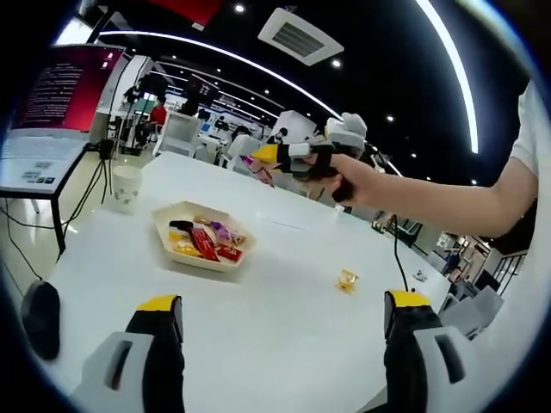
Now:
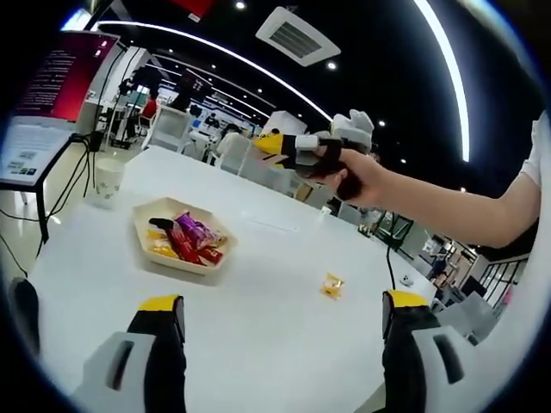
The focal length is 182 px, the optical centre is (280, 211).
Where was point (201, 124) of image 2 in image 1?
[211, 127]
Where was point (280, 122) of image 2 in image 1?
[288, 122]
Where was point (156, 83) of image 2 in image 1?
[162, 89]
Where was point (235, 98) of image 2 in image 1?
[243, 100]
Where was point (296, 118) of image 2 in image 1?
[305, 117]
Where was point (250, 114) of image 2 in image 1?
[258, 115]
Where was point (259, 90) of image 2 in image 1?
[266, 91]
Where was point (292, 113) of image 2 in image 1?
[300, 112]
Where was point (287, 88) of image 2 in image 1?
[294, 87]
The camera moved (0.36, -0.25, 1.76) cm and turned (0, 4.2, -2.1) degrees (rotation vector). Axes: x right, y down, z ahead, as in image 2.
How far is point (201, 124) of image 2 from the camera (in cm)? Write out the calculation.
In image 1: (211, 127)
Lens distortion: too large to triangulate
Depth by eye ≈ 511.6 cm
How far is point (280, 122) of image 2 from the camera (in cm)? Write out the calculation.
In image 1: (288, 122)
Lens distortion: too large to triangulate
Depth by eye ≈ 512.2 cm
